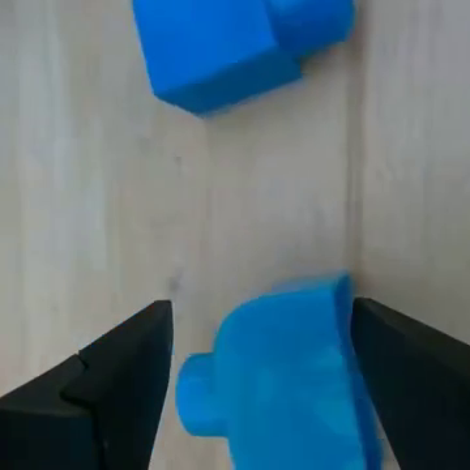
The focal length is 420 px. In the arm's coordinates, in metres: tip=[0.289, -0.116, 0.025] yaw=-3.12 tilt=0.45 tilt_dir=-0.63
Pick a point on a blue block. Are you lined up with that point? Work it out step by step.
Blue block: at (289, 372)
Going straight down, the gripper lands at: (259, 312)
Offset right in the picture ~ 0.009 m
Offset up in the picture ~ -0.013 m
Picture right, in the arm's axes = (cos(yaw), sin(yaw)) = (cos(-3.12), sin(-3.12)) = (-1.000, -0.022)
Picture up, in the arm's axes = (-sin(yaw), cos(yaw)) = (0.022, -1.000)
Move = offset right * picture right + offset up * picture up = 0.009 * (-1.000, -0.022) + (-0.013) * (0.022, -1.000) = (-0.009, 0.013) m
Target = tip + move = (0.289, -0.116) + (-0.009, 0.013) = (0.280, -0.103) m
Length of the move = sqrt((-0.009)**2 + 0.013**2) = 0.016 m
Lined up (within 0.02 m)? 0.016 < 0.02, so yes
